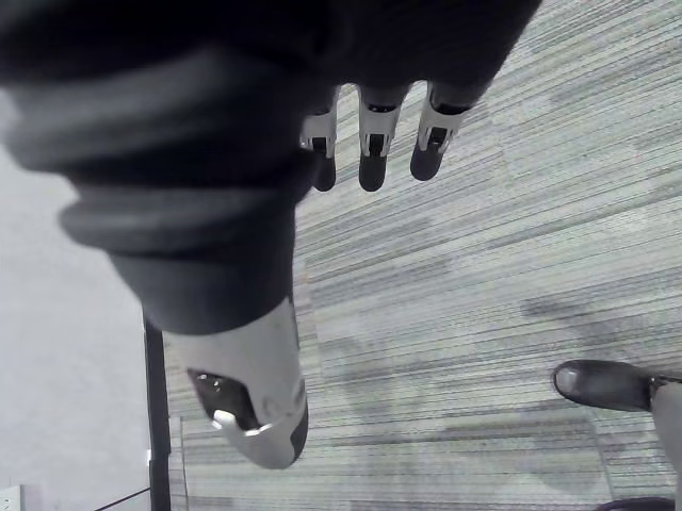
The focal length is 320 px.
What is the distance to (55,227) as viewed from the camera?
2.786 feet

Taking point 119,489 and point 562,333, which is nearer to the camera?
point 562,333

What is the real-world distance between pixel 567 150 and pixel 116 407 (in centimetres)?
118.6

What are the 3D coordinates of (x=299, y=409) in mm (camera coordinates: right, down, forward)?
(-8, 38, 86)

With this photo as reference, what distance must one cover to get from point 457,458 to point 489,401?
0.402ft

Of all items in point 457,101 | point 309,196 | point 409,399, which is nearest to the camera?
point 457,101

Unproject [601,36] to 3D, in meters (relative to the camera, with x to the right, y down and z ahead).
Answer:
(0.497, -0.424, 0.576)

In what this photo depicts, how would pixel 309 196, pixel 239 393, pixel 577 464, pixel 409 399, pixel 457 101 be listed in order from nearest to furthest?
pixel 239 393
pixel 457 101
pixel 577 464
pixel 409 399
pixel 309 196

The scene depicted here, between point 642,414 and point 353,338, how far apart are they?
49.9cm

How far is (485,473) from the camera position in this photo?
567 millimetres

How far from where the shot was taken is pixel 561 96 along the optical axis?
59.8 centimetres

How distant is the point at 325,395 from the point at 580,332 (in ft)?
1.69

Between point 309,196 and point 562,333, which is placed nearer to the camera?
point 562,333

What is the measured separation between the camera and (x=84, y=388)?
0.81 m

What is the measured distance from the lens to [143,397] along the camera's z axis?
0.92 meters

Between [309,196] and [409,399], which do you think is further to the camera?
[309,196]

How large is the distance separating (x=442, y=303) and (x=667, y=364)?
33.9cm

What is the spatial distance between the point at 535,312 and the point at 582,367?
0.352ft

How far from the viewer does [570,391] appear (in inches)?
20.38

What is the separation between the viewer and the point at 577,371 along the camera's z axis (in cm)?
51.8

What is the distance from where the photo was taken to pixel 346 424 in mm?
710

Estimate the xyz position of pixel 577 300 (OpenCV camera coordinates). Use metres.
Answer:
(0.414, 0.057, 0.540)

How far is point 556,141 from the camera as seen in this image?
58.9 centimetres
